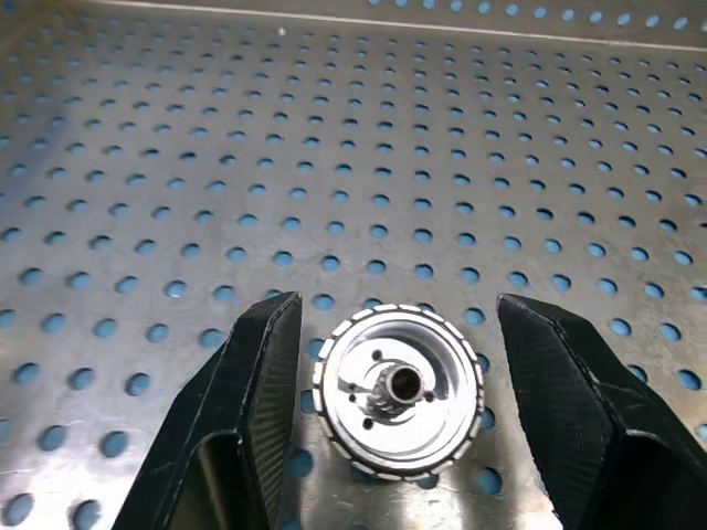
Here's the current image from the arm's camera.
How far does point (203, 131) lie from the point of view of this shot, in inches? 7.2in.
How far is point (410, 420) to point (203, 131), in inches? It comes to 5.7in.
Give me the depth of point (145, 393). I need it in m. The camera is 0.117m from point (145, 393).
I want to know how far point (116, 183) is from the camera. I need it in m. Somewhere near 0.162m.
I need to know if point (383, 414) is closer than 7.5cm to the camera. No
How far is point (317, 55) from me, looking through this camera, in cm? It's about 22.0cm away.
